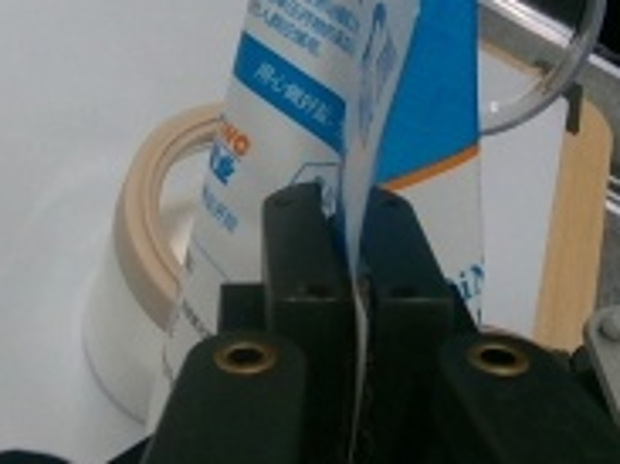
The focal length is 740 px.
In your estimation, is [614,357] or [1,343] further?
[1,343]

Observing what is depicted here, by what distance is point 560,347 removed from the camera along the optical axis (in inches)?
14.28

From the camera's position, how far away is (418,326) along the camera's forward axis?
3.33 inches

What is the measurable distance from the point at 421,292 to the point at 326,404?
18 millimetres

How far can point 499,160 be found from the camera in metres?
0.399

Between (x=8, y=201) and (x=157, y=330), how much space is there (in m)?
0.113

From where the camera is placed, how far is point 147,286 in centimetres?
18.8

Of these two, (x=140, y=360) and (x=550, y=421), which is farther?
(x=140, y=360)

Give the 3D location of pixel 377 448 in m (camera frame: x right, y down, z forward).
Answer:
(0.008, 0.026, 0.086)

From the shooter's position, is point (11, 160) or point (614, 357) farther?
point (11, 160)

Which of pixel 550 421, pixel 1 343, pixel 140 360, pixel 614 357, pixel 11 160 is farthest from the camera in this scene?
pixel 11 160

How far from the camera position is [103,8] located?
0.346m

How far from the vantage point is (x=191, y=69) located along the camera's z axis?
13.72 inches

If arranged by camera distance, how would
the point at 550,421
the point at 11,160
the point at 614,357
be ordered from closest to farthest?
the point at 550,421
the point at 614,357
the point at 11,160

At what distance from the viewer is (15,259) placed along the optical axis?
26.9 cm

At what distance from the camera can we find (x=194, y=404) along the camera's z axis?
7.0 centimetres

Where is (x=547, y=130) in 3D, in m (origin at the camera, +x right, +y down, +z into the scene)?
(0.135, -0.058, 0.429)

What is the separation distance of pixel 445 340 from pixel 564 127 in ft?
1.313

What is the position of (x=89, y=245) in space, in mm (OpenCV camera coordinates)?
(-86, 5, 283)

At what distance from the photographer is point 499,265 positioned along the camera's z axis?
0.362 m

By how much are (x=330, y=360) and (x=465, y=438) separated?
0.022m

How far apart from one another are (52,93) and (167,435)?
27.6 cm

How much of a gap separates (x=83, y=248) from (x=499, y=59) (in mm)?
278
